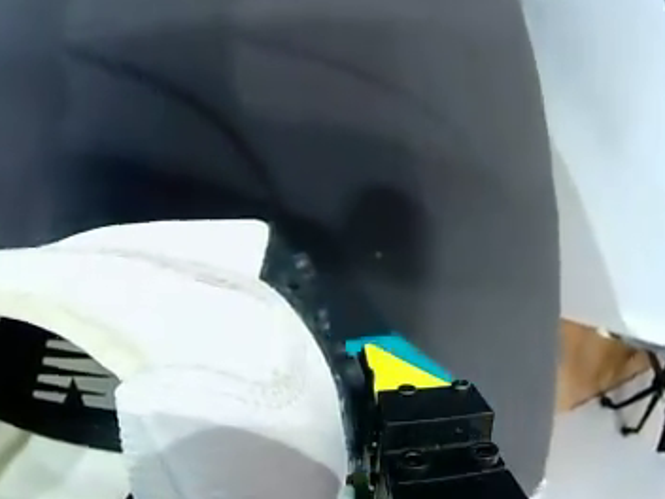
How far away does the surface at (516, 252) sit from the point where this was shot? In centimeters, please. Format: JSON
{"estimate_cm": 44.9}

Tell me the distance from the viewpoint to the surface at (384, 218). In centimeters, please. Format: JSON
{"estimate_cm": 41.7}

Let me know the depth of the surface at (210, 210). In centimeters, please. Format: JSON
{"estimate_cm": 38.7}

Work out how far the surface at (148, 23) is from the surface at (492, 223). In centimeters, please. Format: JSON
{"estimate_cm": 45.8}

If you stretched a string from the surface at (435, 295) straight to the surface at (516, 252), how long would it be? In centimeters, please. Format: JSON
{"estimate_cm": 11.9}

